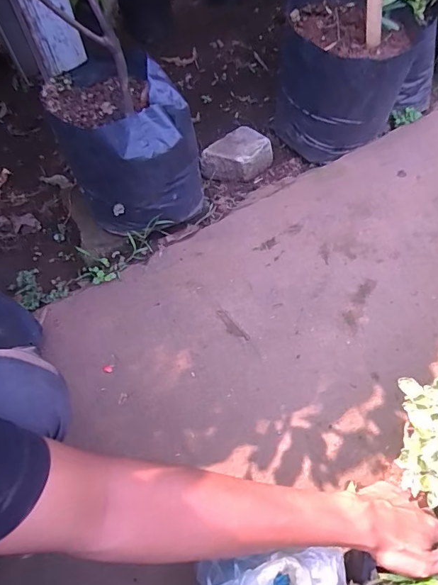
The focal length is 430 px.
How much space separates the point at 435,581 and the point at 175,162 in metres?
0.628

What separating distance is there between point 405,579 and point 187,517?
0.817 feet

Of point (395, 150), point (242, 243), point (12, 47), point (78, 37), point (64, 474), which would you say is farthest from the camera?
point (12, 47)

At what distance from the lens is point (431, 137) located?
89.2 centimetres

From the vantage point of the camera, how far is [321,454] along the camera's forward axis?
60.3cm

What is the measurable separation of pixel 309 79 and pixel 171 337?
1.766 feet

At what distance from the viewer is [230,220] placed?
830 mm

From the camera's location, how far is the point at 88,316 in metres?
0.735

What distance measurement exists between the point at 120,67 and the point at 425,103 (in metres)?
0.722

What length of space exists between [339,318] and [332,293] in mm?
48

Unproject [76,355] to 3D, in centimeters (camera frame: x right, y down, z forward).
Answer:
(-22.9, 10.0, 70.0)

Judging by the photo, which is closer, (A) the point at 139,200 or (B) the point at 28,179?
(A) the point at 139,200

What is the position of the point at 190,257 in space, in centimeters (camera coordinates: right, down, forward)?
(-5.2, -6.5, 78.1)

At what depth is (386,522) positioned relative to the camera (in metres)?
0.425

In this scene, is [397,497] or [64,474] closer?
[64,474]

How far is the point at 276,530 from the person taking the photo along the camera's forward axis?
38.0cm

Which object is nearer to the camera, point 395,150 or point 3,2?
point 395,150

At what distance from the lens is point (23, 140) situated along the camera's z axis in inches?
42.71

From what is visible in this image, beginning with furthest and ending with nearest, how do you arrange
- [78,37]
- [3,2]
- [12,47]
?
[12,47] → [3,2] → [78,37]

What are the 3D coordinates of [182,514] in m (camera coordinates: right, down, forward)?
(-0.029, 0.181, 0.355)

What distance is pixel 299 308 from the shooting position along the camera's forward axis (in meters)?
0.720

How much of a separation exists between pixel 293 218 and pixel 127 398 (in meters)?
0.438

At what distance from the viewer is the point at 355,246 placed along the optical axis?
767mm
